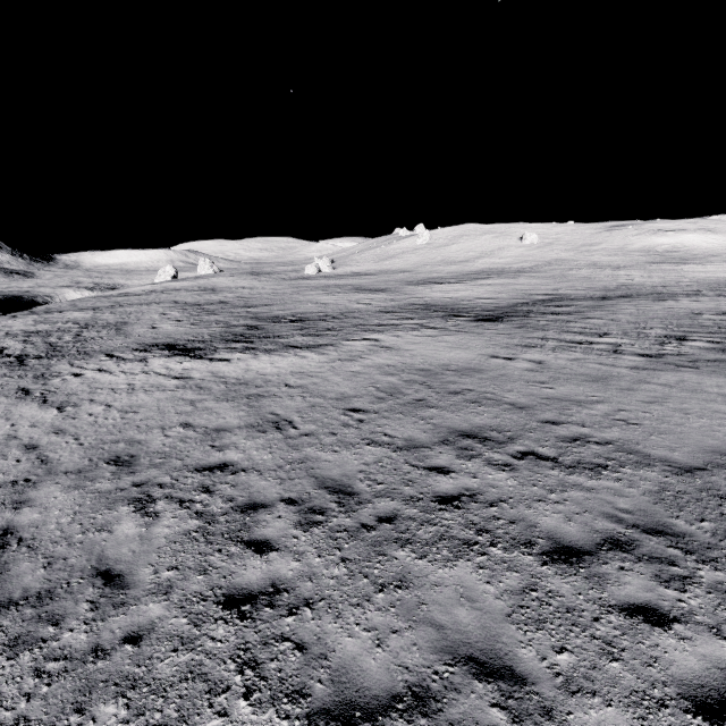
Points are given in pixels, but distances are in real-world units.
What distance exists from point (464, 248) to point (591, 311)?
54.4 metres

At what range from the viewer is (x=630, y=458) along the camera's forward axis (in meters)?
8.36

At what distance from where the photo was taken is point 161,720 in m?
4.03

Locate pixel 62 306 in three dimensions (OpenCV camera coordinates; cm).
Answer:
(-3658, -684, 4425)

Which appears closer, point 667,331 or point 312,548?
point 312,548

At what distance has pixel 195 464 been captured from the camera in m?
9.09

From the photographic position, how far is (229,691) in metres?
4.27

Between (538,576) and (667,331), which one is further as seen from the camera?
(667,331)

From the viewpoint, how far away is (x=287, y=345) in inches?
819

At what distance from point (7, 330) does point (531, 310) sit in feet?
137

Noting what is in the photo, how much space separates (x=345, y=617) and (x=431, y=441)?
5.16 meters

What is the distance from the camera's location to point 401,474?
8227 millimetres

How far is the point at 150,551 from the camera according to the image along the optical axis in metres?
6.41

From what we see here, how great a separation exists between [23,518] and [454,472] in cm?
907

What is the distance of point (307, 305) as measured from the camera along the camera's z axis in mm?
36688

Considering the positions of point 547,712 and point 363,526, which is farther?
point 363,526

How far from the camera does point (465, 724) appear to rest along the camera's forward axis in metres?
3.87

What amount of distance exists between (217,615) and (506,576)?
170 inches

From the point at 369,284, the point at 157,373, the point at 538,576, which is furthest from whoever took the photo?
the point at 369,284

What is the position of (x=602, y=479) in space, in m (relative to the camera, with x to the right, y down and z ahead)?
(5.09, 2.47, 7.70)

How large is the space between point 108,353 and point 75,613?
19420 millimetres

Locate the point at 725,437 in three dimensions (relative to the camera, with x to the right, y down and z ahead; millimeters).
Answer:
(9017, 1849, 9031)

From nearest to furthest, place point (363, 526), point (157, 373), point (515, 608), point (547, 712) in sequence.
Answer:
point (547, 712)
point (515, 608)
point (363, 526)
point (157, 373)
